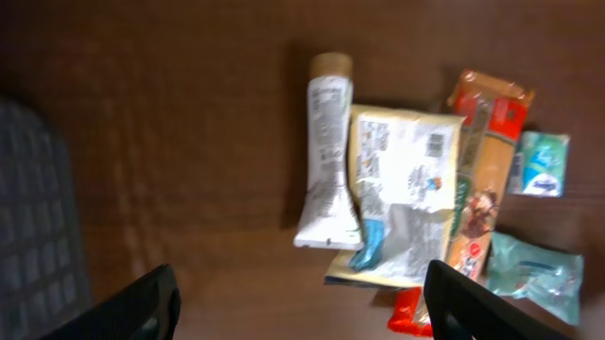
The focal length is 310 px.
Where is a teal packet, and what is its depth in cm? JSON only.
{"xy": [534, 273], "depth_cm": 34.9}
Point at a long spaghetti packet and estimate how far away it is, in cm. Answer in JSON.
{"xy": [488, 99], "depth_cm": 35.2}
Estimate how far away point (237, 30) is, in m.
0.366
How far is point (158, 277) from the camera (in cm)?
8.5
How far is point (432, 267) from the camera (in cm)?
9.1
